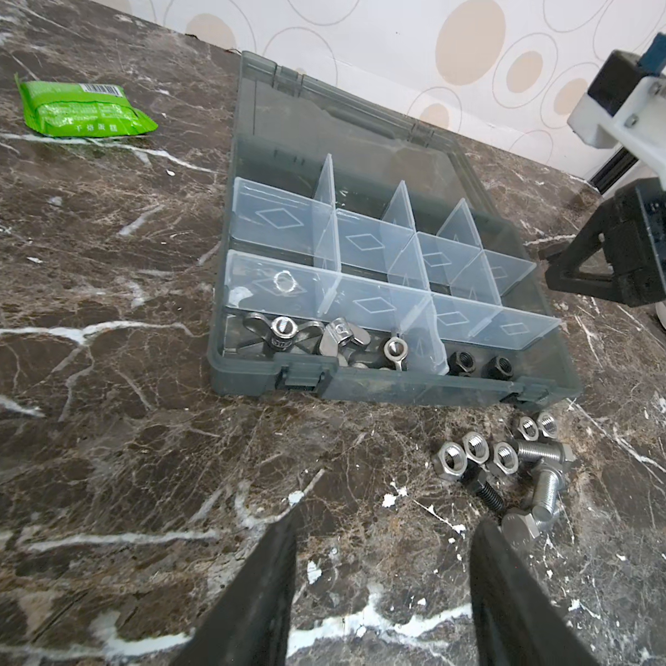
hmm, the black screw at (461, 362)... left of my hand or right? Answer: right
Which way is the grey plastic organiser box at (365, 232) from the hand, and how far along each of the hand's axes? Answer: left 0.01 meters, up 0.02 meters and forward 0.25 meters
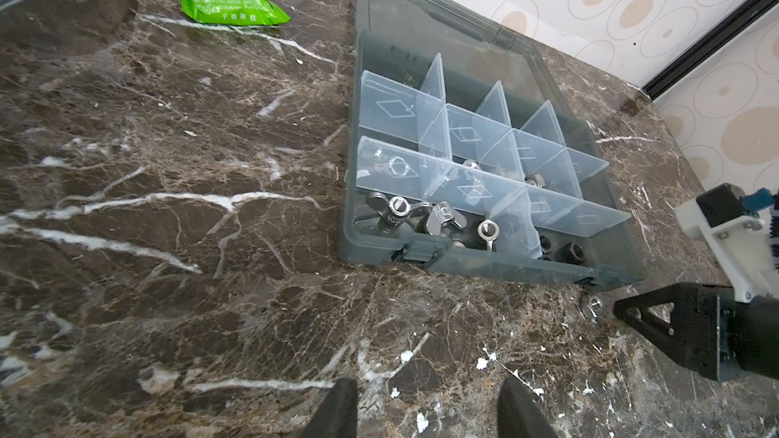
hmm, the black nut at (572, 252)... left of my hand or right? Answer: right
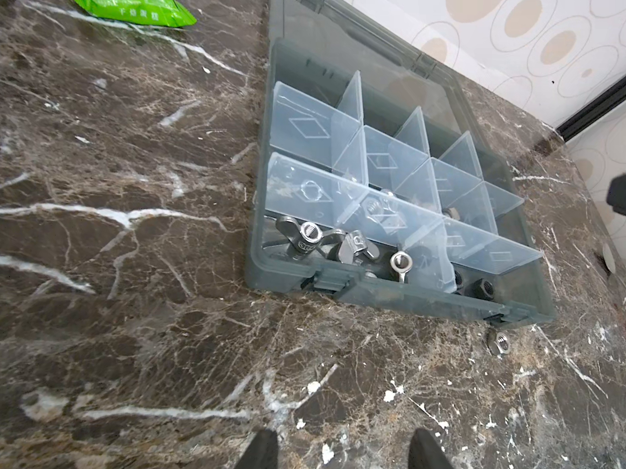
hmm, the green packet... left of my hand or right? Answer: left
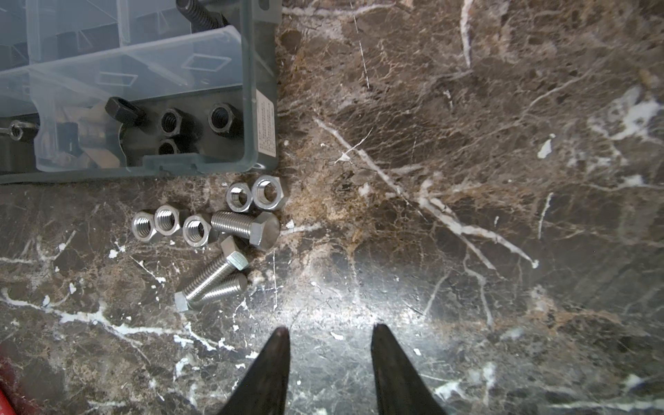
hmm, the screw at (259, 229)... left of my hand or right? Answer: left
